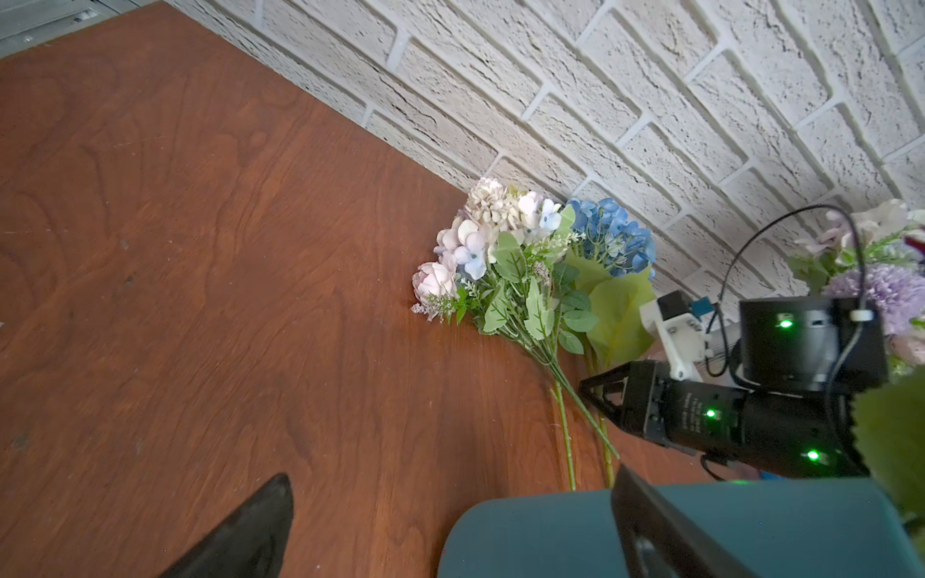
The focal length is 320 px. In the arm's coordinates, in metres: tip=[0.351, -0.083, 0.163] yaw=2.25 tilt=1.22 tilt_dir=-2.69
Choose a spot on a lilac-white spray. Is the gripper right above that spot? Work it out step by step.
Lilac-white spray: pixel (490, 235)
Going straight down, the gripper lands at: (323, 535)
Gap right in the picture ≈ 0.081 m
Gap up in the picture ≈ 0.220 m
Picture right, in the arm's axes = (cos(yaw), sin(yaw)) = (cos(2.25), sin(2.25)) = (-0.628, 0.778)
Picture up, in the arm's axes = (-sin(yaw), cos(yaw)) = (-0.778, -0.628)
Move = gap right × picture right + gap up × picture up = 0.081 × (-0.628, 0.778) + 0.220 × (-0.778, -0.628) = (-0.222, -0.075) m
New position = tip + move = (0.351, -0.083) + (-0.222, -0.075) = (0.129, -0.158) m
Distance to move = √((-0.222)² + (-0.075)²) = 0.234 m
Lined up (within 0.02 m)? 0.234 ≥ 0.02, so no
